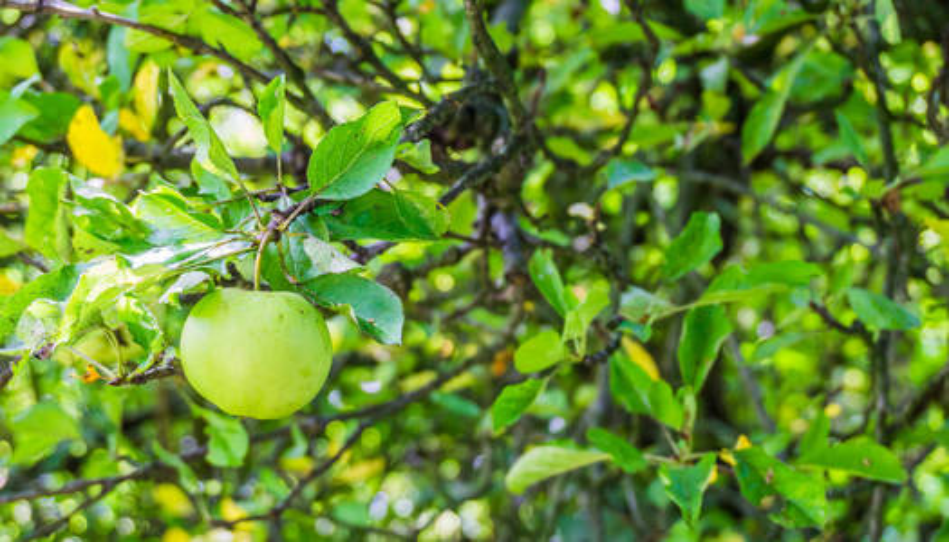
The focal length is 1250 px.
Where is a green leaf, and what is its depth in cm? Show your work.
Pixel: (389, 217)
Opposite edges: (324, 219), (447, 215)
Size in pixels = √((447 - 324)² + (219 - 215)²) = 123 px
Physical size ≈ 5.6 cm
Depth = focal length × physical size / size in pixels = 1250 × 5.6 / 123 = 56.9 cm
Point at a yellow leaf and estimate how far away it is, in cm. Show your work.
Pixel: (94, 145)
Opposite edges: (76, 111), (116, 176)
Size in pixels = √((116 - 76)² + (176 - 111)²) = 76 px
Physical size ≈ 4.5 cm
Depth = focal length × physical size / size in pixels = 1250 × 4.5 / 76 = 74.0 cm
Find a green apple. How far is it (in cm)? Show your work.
Pixel: (255, 351)
Opposite edges: (181, 338), (329, 364)
Size in pixels = √((329 - 181)² + (364 - 338)²) = 150 px
Physical size ≈ 6.2 cm
Depth = focal length × physical size / size in pixels = 1250 × 6.2 / 150 = 51.7 cm
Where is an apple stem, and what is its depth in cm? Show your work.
Pixel: (261, 257)
Opposite edges: (253, 288), (268, 228)
Size in pixels = √((268 - 253)² + (288 - 228)²) = 62 px
Physical size ≈ 2.6 cm
Depth = focal length × physical size / size in pixels = 1250 × 2.6 / 62 = 52.4 cm
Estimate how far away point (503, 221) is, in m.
0.827
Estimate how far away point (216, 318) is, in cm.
51.3
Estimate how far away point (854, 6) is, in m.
0.858
